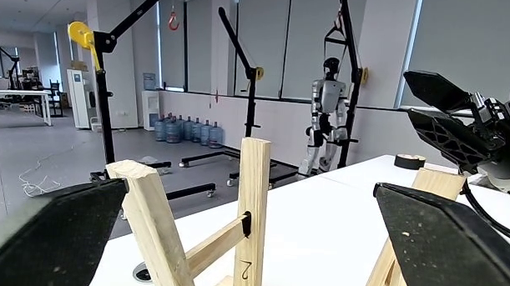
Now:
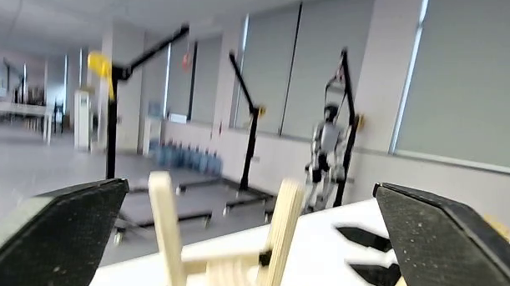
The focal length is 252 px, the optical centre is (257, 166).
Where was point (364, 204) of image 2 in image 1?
[364, 163]
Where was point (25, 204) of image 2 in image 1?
on the gripper
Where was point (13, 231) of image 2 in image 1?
on the gripper
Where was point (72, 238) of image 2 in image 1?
on the gripper
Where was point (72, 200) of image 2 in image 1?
on the gripper
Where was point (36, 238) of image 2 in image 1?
on the gripper
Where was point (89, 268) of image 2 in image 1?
on the gripper
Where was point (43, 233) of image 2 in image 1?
on the gripper
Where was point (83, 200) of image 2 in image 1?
on the gripper
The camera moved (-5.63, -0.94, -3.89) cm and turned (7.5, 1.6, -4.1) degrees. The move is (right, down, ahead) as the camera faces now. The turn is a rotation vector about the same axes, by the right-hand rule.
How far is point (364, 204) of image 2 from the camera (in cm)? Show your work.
Same point in image 1: (364, 163)
Lens distortion: small
Without the rotation = (364, 163) rotated by (-7.5, -1.6, 4.1) degrees = (355, 203)
Shift in x = 355 − 364 = -9 px, too small to triangulate
Depth ≈ 119.5 cm
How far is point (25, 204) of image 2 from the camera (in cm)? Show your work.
Same point in image 1: it moves with the camera, so can't triangulate
Depth ≈ 6.0 cm
